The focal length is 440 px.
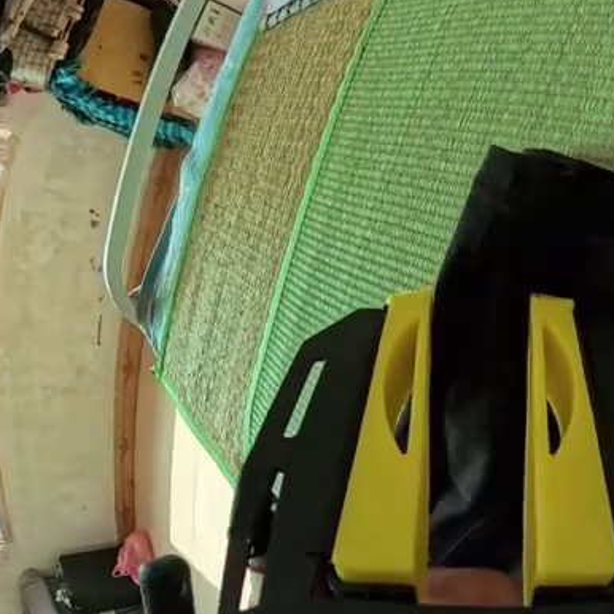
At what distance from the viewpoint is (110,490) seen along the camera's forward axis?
292.3 centimetres

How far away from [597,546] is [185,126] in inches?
82.04

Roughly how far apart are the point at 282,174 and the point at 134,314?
1.277 feet

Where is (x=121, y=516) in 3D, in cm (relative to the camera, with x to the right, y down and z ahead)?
(-141.9, 142.9, 296.8)

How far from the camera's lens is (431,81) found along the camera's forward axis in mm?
271

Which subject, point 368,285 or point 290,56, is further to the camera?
point 290,56

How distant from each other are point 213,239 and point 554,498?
49.9 cm

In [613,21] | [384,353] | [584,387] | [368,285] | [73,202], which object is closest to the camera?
[584,387]

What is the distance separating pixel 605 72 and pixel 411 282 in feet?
0.54

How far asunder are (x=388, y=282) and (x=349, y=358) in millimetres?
193

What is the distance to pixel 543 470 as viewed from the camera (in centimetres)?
6.4

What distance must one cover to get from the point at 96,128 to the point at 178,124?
0.65m

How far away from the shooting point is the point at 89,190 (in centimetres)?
227.7

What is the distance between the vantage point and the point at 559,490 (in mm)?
60

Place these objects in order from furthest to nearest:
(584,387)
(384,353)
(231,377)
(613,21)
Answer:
(231,377) → (613,21) → (384,353) → (584,387)

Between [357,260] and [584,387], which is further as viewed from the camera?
[357,260]

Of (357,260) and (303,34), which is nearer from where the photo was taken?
(357,260)

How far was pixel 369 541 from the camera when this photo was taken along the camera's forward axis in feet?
0.21

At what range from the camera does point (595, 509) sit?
2.17 inches

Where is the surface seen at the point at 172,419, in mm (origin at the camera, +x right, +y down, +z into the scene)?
(-691, 538, 2203)

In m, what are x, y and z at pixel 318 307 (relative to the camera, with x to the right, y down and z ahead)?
(0.009, 0.000, 0.344)

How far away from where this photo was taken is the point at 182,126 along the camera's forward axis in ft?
6.15

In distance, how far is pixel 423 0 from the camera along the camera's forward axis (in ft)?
0.94
